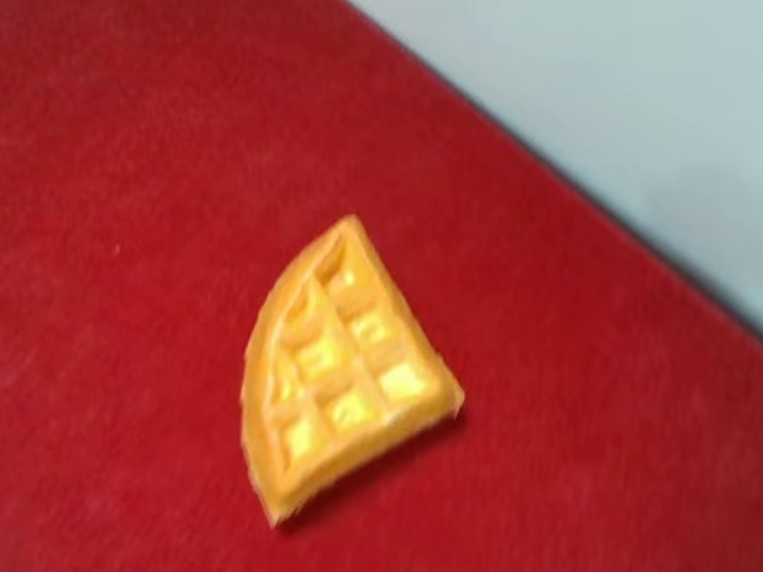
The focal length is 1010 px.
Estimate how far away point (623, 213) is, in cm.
43.6
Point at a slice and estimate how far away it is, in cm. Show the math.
Position in the image: (346, 378)
Opposite edges: (244, 411), (408, 310)
Apparent size = √((408 - 244)² + (411 - 310)²) = 193 px
Actual size ≈ 7.0 cm
Depth = focal length · actual size / apparent size = 1010 · 7.0 / 193 = 36.6 cm
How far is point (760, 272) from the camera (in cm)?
41.2
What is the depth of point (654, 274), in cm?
42.8
